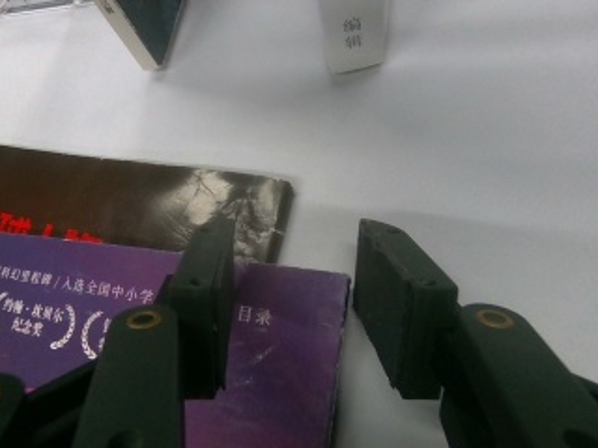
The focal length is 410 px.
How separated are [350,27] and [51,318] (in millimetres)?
129

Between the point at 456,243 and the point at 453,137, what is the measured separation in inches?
1.23

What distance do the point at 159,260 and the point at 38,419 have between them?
0.064 metres

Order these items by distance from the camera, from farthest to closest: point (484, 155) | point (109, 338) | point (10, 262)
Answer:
point (10, 262) > point (484, 155) > point (109, 338)

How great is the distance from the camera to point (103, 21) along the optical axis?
18.1 centimetres

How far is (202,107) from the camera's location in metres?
0.147

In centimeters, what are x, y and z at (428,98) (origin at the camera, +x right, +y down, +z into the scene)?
(3.8, -3.7, 12.5)

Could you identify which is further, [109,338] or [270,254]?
[270,254]

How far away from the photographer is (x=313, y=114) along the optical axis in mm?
134

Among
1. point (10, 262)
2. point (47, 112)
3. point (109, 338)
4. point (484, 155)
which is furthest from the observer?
point (47, 112)

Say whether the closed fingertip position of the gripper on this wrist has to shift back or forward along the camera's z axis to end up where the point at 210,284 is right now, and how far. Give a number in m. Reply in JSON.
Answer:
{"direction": "back", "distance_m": 0.042}

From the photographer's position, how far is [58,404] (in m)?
0.059

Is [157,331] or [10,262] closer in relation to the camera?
[157,331]

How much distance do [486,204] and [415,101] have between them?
0.123ft

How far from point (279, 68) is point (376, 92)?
3.7 centimetres

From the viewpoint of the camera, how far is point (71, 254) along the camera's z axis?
0.432 feet

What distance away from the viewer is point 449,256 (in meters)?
0.108

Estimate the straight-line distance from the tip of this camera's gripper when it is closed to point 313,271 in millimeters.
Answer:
9

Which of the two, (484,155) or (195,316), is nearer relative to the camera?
(195,316)

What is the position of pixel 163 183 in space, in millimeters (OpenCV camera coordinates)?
(-47, -14, 138)

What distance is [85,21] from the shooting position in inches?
7.30

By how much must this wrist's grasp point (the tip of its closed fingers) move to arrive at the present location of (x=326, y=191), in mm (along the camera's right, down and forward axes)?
(10, -17, 11)

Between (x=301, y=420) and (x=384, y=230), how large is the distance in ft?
0.172

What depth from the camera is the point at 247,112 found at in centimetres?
14.1

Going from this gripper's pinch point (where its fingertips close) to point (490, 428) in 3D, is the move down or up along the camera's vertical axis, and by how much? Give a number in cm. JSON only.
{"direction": "down", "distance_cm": 2.0}

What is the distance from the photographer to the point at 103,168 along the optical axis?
146 millimetres

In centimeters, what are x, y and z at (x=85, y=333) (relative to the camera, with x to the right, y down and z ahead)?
(-6.3, 3.2, 11.3)
